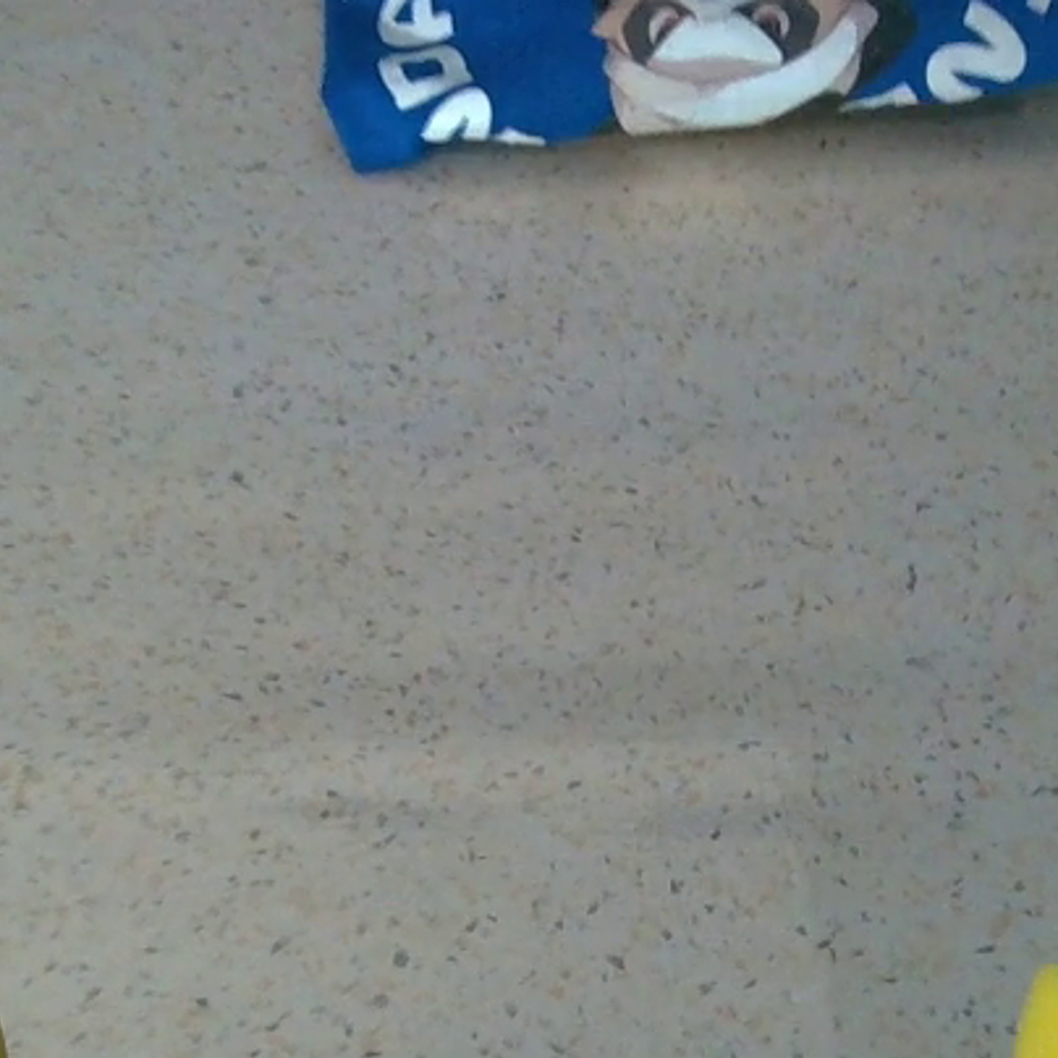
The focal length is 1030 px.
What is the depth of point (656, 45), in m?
0.31
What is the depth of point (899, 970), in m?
0.24
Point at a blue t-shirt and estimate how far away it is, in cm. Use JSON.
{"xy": [724, 66], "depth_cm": 31.2}
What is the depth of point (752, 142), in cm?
35.2
